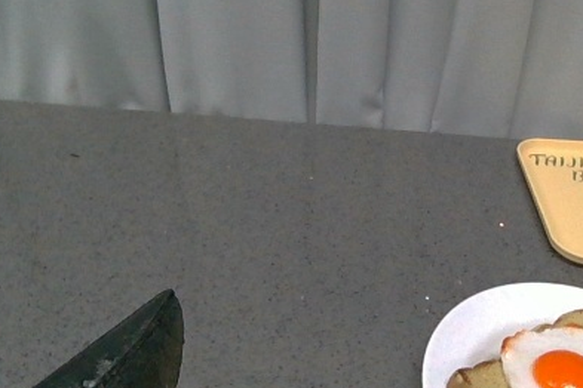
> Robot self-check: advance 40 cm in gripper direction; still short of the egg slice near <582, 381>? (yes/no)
No.
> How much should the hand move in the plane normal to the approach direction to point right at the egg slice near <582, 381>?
Right: 11.8 cm, down: 20.6 cm.
